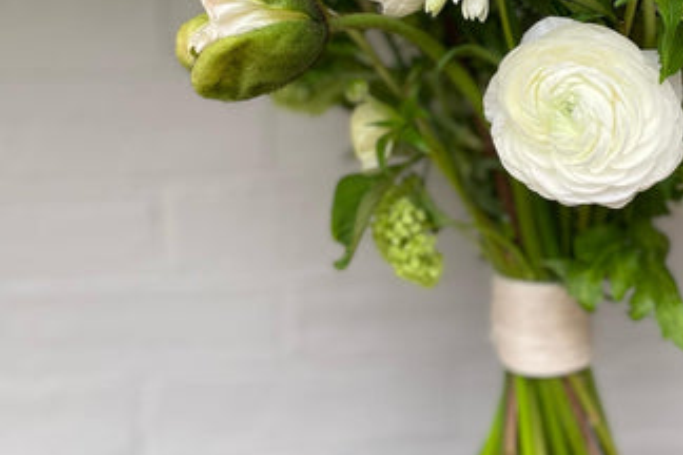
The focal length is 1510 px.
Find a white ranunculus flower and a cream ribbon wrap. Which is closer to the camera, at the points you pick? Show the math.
White ranunculus flower: pixel (584, 114), depth ≈ 54.1 cm
Cream ribbon wrap: pixel (538, 327), depth ≈ 65.1 cm
Depths: 54.1 < 65.1
Answer: white ranunculus flower
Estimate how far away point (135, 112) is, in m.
0.794
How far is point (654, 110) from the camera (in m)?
0.539
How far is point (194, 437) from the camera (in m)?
0.829
